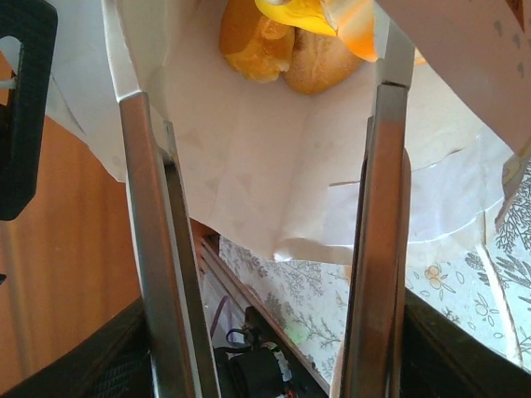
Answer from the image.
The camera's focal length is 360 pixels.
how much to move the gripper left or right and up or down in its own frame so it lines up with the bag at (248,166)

Move the gripper 1 cm to the left and 3 cm down.

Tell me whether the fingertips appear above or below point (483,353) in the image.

The fingertips appear above point (483,353) in the image.

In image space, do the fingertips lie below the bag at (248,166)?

Yes.

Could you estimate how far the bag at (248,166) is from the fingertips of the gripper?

I'd put it at 15 cm.

